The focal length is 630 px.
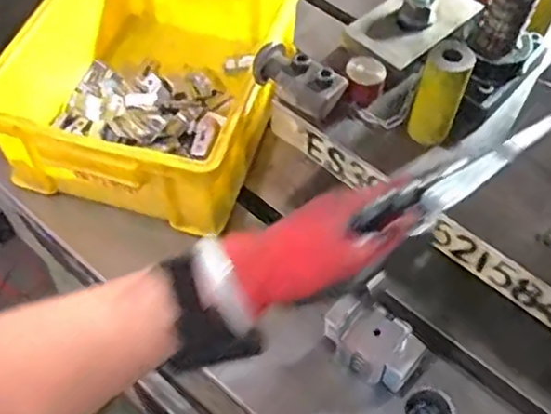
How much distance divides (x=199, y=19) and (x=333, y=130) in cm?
34.6

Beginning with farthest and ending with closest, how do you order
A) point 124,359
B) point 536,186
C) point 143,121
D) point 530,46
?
point 143,121
point 530,46
point 536,186
point 124,359

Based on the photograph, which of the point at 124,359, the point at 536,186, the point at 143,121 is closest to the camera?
the point at 124,359

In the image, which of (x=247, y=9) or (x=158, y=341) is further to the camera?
(x=247, y=9)

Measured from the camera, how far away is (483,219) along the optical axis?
0.581 meters

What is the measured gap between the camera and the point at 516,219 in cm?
57.3

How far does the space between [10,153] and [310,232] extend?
17.10 inches

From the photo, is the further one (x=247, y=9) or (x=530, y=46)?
(x=247, y=9)

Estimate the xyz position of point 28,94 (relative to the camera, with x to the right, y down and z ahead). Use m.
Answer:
(-0.270, -0.122, 0.702)

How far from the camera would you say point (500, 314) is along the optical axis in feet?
2.164

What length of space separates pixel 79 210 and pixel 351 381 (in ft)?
1.221

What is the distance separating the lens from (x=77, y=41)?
77.0 cm

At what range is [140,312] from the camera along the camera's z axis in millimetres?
377

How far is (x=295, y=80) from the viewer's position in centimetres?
61.0

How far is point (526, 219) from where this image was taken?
569 mm

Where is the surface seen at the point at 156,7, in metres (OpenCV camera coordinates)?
(-0.162, -0.270, 0.876)

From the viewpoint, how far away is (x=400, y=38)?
67.1 cm

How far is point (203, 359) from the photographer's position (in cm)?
43.9

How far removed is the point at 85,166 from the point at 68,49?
202 millimetres

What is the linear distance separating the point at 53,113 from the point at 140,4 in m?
0.225

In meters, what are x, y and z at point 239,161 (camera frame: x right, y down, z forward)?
(-0.041, -0.051, 0.723)

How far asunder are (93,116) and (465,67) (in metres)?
0.426

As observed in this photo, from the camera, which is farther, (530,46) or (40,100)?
(40,100)
